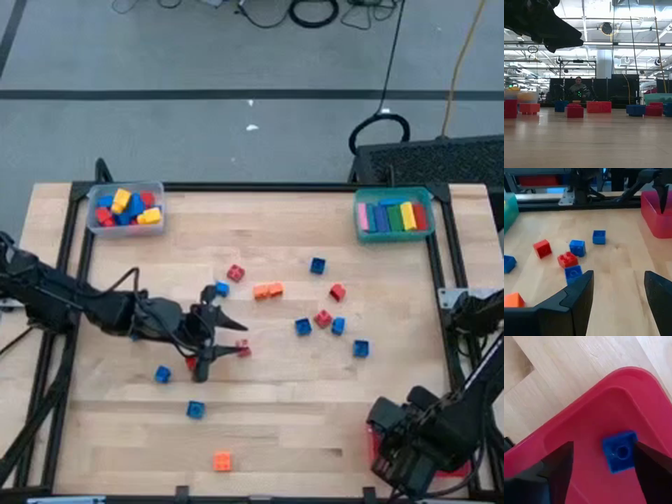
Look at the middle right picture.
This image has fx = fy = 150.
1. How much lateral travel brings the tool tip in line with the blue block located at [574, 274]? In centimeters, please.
Close to 7.0 cm left.
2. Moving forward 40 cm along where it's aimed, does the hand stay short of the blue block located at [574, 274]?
No.
